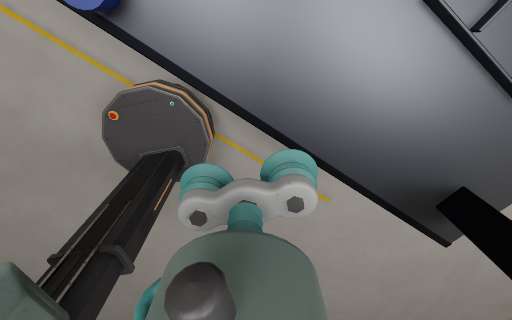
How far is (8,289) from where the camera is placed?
1.201 feet

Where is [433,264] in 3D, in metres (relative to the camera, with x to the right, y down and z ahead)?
(1.661, 0.978, 2.135)

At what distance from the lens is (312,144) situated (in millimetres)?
550

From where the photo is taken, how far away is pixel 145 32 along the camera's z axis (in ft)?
1.416

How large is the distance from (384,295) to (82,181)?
116.44 inches

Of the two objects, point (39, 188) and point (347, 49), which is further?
point (39, 188)

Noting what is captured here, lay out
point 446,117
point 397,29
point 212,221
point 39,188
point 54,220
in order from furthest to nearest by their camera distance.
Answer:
point 54,220, point 39,188, point 446,117, point 397,29, point 212,221

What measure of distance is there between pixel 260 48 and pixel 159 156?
0.913 m

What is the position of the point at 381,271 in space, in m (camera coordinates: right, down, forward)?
(1.197, 1.063, 2.176)

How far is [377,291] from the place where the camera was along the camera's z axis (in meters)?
2.332

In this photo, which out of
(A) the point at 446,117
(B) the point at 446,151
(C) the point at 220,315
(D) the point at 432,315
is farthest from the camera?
(D) the point at 432,315

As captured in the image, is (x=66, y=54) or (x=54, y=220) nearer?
(x=66, y=54)

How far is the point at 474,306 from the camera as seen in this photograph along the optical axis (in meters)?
2.490

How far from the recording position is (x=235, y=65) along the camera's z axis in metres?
0.462

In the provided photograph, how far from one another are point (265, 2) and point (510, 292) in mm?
3674

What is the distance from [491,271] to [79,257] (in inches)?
128.81

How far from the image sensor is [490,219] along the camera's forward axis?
1.742ft

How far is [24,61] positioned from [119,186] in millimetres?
985

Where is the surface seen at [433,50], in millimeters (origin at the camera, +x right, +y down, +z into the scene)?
(352, -217, 453)

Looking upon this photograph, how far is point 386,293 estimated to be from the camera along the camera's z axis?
235.1cm

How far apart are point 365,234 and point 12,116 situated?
8.648 ft

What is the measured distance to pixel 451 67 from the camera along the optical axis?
469 mm

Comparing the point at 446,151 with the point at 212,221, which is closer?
the point at 212,221
